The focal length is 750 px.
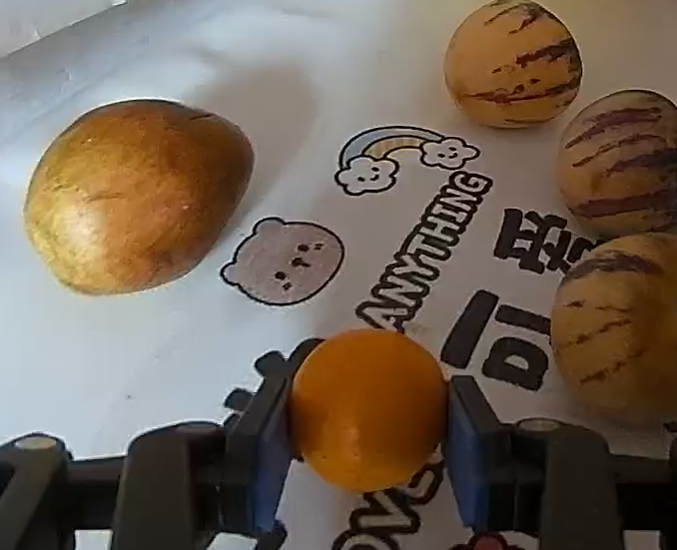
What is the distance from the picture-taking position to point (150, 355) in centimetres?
19.4

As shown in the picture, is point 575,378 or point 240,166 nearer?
point 575,378

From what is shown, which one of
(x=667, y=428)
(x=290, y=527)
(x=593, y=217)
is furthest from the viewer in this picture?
(x=593, y=217)

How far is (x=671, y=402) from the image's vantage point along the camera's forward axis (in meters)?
0.16

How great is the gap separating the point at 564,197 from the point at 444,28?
16.0cm

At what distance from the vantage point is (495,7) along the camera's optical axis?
268 millimetres

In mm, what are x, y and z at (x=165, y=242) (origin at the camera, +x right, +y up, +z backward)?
(-45, 8, -189)

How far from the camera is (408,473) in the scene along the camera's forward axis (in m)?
0.14

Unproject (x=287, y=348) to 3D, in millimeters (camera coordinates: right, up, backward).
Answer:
(-14, -20, -199)

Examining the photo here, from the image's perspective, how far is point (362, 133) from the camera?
0.919 feet

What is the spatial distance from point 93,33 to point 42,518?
25.3cm

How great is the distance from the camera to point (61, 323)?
7.84 inches

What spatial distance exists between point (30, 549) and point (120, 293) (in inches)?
5.09

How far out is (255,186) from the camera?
253mm

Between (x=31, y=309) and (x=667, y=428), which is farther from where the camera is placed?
(x=31, y=309)

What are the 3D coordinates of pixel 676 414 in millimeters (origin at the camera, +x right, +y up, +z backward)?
(83, -36, -168)

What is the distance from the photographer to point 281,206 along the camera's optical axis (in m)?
0.24

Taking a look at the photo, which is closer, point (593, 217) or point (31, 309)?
point (31, 309)

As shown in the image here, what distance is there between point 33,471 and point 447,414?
0.08 metres

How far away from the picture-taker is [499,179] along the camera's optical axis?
0.862 ft

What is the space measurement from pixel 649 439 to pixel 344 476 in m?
0.09

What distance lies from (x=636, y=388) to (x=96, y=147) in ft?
0.48

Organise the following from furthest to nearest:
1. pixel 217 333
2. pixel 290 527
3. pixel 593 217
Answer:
pixel 593 217, pixel 217 333, pixel 290 527
